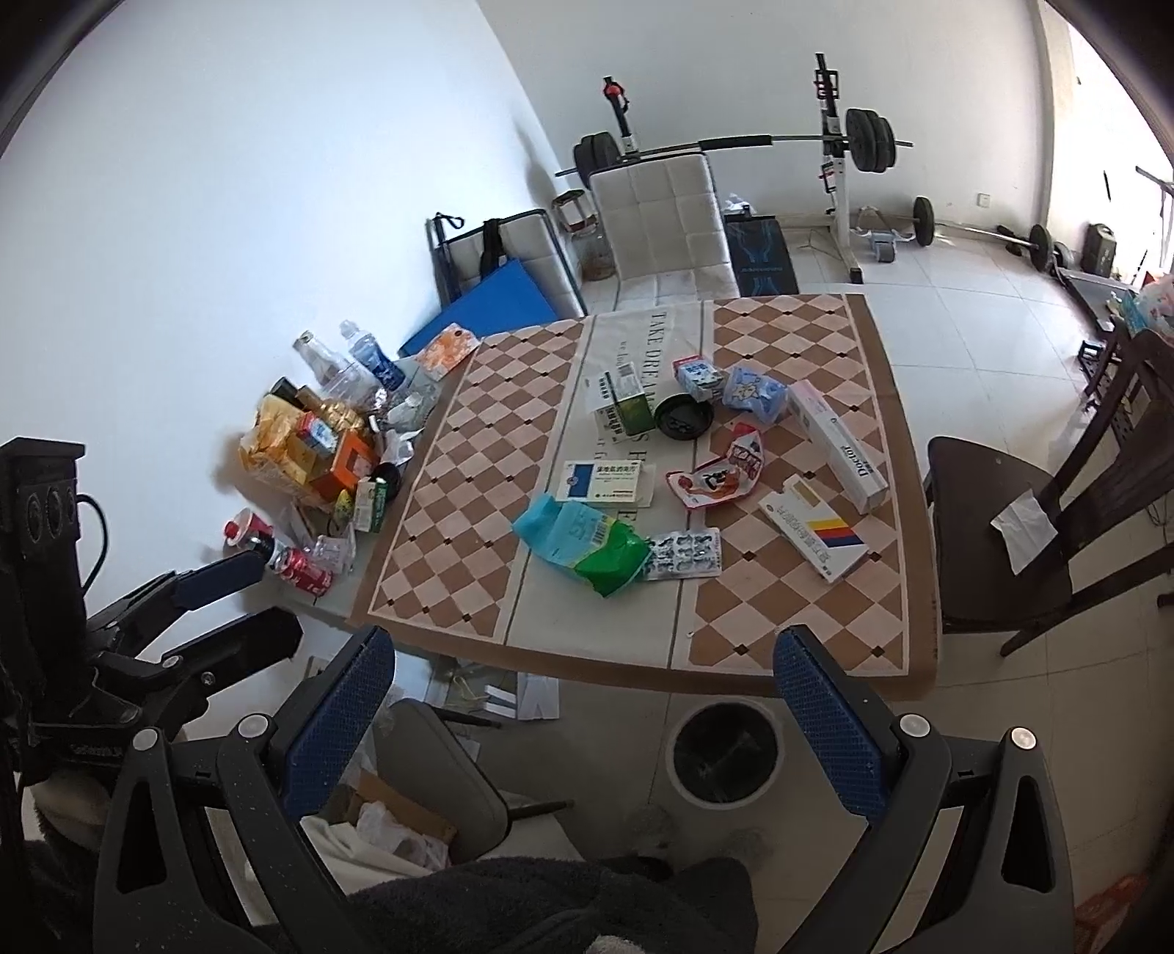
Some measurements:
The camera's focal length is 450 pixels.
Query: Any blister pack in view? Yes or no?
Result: yes
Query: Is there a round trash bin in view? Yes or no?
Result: yes
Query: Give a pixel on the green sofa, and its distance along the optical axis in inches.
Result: can't see any green sofa
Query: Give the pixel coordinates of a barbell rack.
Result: (835,147)
